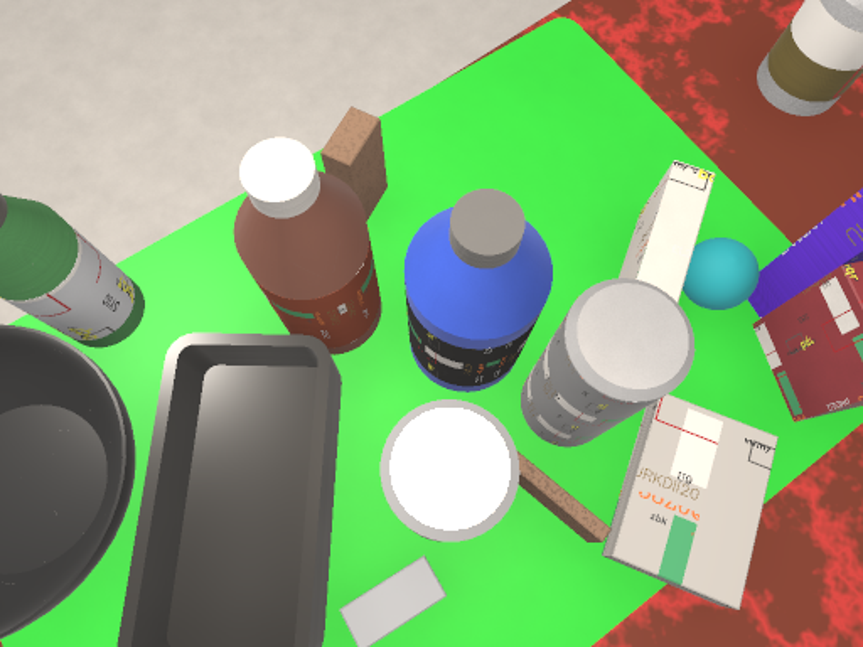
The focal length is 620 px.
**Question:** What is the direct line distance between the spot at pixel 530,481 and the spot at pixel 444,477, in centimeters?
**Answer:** 11.2 centimetres

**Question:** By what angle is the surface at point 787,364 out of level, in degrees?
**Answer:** 90 deg

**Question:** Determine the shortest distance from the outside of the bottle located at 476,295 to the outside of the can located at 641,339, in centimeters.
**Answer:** 1.1 centimetres

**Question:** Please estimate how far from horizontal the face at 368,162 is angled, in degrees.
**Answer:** 90 deg

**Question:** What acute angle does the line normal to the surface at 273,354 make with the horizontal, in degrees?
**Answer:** 0 deg

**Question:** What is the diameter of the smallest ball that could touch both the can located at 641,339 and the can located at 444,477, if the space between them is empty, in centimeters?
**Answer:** 3.7 centimetres

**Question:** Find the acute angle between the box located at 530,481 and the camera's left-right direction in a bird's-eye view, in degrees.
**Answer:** 40 deg

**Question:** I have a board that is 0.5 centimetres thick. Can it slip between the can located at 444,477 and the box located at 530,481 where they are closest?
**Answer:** yes

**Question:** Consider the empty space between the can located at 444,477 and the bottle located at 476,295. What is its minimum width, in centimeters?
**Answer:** 3.4 centimetres

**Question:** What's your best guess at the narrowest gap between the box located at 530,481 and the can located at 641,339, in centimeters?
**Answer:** 2.0 centimetres

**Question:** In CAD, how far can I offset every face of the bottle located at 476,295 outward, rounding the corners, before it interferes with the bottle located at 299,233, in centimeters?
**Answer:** 2.0 centimetres

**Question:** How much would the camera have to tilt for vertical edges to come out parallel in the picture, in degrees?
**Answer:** 71 deg

